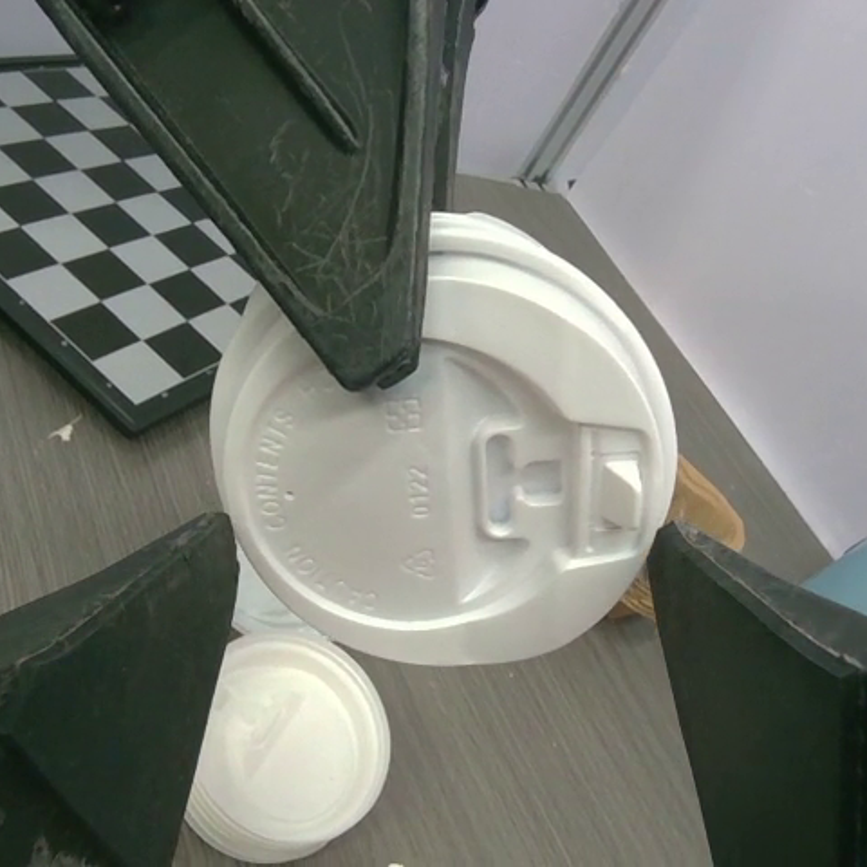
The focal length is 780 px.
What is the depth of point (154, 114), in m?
0.116
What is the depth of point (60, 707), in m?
0.084
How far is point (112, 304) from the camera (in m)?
0.463
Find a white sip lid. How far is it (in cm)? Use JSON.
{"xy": [447, 501], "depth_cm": 13.7}
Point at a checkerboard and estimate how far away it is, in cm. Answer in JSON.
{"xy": [0, 154], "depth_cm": 50.1}
